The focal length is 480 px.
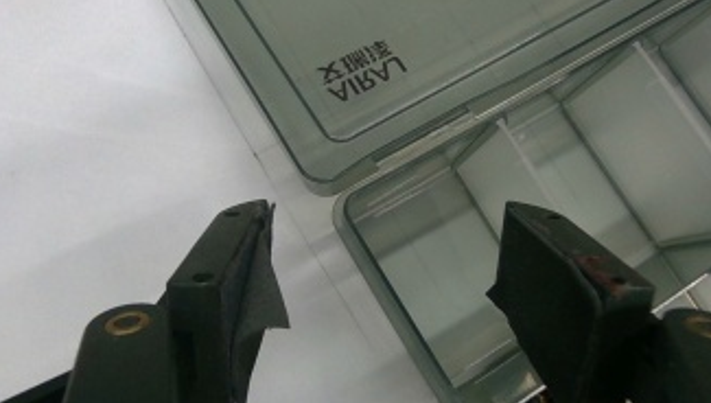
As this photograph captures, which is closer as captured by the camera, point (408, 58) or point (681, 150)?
point (681, 150)

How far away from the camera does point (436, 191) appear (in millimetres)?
165

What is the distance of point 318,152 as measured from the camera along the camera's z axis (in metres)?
0.141

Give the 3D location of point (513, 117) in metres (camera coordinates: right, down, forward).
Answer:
(0.057, -0.030, 0.174)

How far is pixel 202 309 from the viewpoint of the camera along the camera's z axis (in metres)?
0.069

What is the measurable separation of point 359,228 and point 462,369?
0.056 m

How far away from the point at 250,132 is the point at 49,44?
78mm

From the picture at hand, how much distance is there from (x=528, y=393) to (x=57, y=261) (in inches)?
5.74

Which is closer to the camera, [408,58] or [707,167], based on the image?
[707,167]

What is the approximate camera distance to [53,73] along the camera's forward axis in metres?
0.160

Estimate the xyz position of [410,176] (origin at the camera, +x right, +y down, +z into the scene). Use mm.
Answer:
(19, -9, 164)

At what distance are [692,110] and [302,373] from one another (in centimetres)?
17.1

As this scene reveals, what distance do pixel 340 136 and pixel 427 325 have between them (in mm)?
67

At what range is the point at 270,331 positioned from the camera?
5.89 inches

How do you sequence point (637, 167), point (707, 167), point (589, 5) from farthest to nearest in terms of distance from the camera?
point (589, 5) → point (637, 167) → point (707, 167)

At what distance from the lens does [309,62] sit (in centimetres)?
17.0

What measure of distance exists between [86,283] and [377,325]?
94mm

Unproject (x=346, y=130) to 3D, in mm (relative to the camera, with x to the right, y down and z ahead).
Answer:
(-3, -22, 146)

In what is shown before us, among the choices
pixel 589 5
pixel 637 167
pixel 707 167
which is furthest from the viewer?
pixel 589 5

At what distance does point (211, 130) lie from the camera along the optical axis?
0.162 metres

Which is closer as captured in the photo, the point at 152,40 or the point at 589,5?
the point at 152,40

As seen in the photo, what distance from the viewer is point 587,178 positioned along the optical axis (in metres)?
0.172

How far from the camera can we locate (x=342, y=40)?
17.4cm
